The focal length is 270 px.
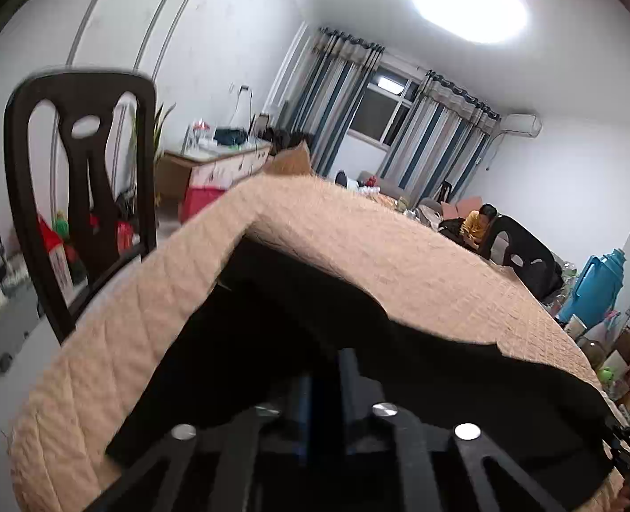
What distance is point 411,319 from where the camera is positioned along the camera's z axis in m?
0.295

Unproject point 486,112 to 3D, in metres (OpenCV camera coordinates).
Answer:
(2.805, -2.499, 3.458)

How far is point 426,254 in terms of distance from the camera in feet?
1.749

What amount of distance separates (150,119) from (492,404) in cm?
77.7

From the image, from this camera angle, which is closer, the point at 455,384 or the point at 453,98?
the point at 455,384

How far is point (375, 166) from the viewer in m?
4.237

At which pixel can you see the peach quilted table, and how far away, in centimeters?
[370, 245], 44.2 centimeters

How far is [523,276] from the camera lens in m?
0.821

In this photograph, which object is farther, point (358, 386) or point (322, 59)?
point (322, 59)

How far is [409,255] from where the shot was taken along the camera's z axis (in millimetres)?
483

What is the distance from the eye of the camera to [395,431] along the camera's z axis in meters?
0.058

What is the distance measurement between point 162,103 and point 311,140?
113.22 inches

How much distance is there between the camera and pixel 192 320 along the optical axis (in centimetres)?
16.9

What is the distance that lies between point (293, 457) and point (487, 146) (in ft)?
16.596

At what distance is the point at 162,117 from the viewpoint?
1383 mm

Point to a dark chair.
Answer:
[83,193]

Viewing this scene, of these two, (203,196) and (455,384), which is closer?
(455,384)

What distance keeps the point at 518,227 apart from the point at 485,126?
4109 mm

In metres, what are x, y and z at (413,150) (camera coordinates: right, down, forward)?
(1.572, -1.757, 4.013)
